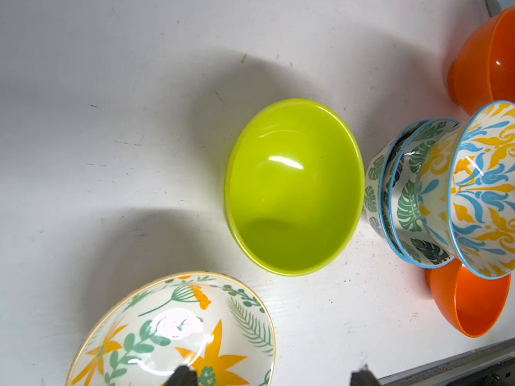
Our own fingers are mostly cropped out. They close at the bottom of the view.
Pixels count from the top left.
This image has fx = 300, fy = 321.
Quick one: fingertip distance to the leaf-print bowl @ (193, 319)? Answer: 14.9 cm
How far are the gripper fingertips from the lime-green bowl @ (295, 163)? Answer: 17.2 cm
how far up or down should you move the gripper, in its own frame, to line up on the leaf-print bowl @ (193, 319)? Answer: down 8.3 cm
